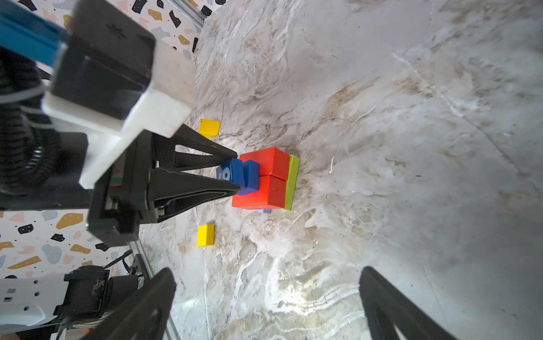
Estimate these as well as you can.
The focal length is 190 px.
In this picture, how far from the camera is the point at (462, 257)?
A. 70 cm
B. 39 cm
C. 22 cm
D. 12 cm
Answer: D. 12 cm
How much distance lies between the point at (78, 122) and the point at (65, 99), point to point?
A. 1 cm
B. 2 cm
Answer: A. 1 cm
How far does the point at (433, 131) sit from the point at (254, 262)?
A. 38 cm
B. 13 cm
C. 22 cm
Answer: C. 22 cm
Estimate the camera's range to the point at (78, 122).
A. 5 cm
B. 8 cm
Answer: B. 8 cm
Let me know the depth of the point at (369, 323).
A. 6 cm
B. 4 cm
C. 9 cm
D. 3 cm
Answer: C. 9 cm
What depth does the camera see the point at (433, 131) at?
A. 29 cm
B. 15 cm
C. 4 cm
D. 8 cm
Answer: B. 15 cm
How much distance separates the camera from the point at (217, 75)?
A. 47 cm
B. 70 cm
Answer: A. 47 cm
